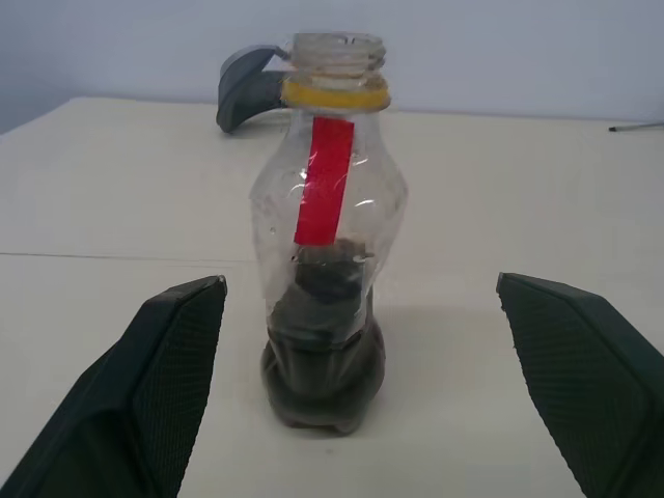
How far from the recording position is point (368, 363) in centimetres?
17.7

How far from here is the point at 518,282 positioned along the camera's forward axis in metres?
0.093

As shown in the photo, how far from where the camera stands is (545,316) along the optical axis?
3.22 inches

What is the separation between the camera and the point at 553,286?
84mm

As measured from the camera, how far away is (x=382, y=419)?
0.632ft

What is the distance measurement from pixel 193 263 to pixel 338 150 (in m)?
0.198

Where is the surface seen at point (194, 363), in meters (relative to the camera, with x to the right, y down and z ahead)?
(-0.027, 0.022, 0.079)

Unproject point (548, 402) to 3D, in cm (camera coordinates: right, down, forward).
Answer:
(4.3, 3.0, 8.1)

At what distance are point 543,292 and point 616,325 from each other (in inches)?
0.61

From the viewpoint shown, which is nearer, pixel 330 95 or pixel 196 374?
pixel 196 374

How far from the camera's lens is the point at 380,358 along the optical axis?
0.186 metres

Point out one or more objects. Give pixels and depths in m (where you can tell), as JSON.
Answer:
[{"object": "dark drink", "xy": [323, 379], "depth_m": 0.161}, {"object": "bottle", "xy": [327, 258]}]

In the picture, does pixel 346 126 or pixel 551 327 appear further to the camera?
pixel 346 126

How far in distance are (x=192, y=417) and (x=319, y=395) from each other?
3.78 inches

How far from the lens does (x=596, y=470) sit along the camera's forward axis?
0.222 ft

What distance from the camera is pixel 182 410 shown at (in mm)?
72

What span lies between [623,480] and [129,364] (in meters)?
0.078

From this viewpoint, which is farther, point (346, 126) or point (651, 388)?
point (346, 126)
